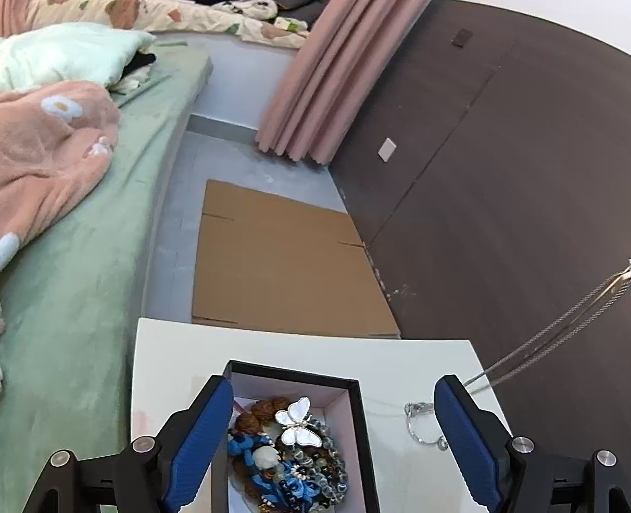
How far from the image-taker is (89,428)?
0.550 ft

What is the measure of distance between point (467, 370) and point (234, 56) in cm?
154.7

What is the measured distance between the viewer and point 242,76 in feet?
4.47

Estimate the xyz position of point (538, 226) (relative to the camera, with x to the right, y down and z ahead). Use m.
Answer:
(0.562, -0.094, 0.674)

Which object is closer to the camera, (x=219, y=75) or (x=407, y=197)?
(x=407, y=197)

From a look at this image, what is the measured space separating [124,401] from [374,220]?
1216 millimetres

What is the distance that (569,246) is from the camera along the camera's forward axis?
1.920ft

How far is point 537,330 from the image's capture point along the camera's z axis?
2.051 ft

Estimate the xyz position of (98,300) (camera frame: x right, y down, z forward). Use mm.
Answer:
(-203, 35, 247)

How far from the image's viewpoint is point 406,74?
1277 millimetres

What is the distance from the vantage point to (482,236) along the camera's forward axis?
83.3 centimetres

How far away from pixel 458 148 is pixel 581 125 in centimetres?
44.5

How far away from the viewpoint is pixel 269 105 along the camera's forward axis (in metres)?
1.42

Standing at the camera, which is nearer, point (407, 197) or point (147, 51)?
point (147, 51)

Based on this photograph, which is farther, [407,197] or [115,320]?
[407,197]

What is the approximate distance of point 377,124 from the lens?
142.4 centimetres

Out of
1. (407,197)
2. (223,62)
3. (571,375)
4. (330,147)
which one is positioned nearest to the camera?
(571,375)

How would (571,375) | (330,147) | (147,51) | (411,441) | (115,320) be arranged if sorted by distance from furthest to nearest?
(330,147), (147,51), (571,375), (411,441), (115,320)

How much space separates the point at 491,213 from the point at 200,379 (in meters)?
0.86

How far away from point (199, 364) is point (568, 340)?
0.74m

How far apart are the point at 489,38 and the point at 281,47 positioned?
36.21 inches

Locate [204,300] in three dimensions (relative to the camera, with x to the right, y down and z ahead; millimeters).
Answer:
(-303, 115, 831)

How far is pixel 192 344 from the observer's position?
0.847 feet
